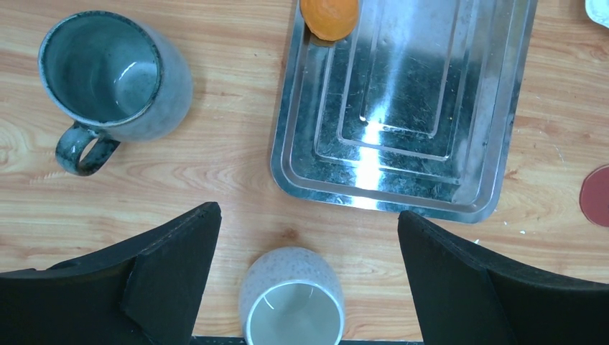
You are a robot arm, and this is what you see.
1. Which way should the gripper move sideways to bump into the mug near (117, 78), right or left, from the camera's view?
Left
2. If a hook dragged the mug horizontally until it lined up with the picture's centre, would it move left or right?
Right
